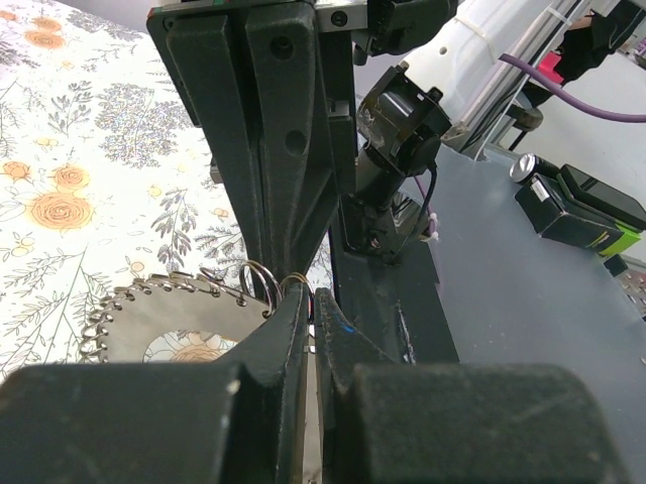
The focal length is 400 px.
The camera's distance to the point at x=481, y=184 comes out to 66.2 cm.
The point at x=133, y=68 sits 48.7 cm from the camera.
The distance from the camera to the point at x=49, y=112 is 37.7 cm.
